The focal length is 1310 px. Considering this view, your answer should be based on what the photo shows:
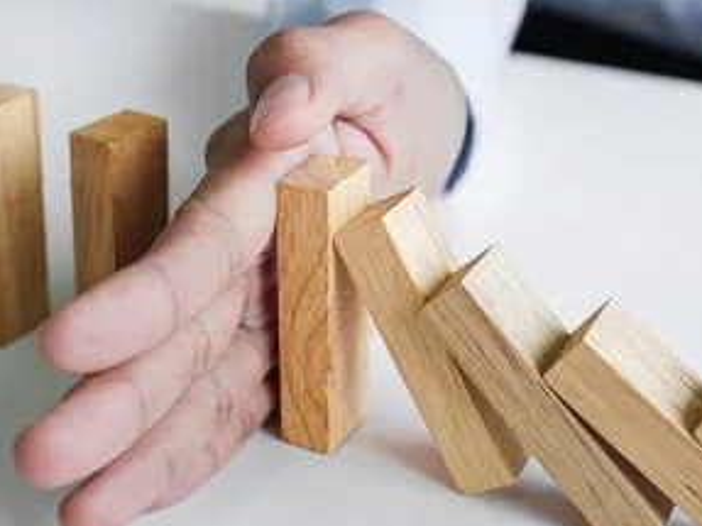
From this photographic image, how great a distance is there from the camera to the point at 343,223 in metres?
0.46

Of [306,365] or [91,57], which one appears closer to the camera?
[306,365]

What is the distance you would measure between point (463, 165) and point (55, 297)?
0.80ft

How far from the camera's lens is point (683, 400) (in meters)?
0.42

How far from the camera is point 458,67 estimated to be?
0.73 m

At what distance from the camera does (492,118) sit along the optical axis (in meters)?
0.83

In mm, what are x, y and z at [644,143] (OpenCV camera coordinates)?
(173, -71, 791)

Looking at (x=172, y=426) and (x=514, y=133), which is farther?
(x=514, y=133)

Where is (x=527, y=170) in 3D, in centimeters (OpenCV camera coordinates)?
(10, -5, 75)

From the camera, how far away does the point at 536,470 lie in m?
0.48

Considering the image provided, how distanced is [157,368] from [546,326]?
0.43 ft

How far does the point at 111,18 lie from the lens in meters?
1.00

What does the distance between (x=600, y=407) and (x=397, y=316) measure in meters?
0.08

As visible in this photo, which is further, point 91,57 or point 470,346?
point 91,57

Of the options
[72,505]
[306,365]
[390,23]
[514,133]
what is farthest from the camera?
[514,133]

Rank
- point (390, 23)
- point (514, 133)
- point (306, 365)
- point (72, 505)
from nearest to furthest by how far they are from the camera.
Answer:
point (72, 505), point (306, 365), point (390, 23), point (514, 133)

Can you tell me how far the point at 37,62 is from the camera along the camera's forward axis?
90 cm

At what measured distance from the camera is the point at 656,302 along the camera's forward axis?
0.61m

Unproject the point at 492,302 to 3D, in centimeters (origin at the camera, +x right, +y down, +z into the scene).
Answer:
(5, 1, 43)

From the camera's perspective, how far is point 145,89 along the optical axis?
84 cm

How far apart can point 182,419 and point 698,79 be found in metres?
0.76

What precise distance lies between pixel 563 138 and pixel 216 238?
401mm
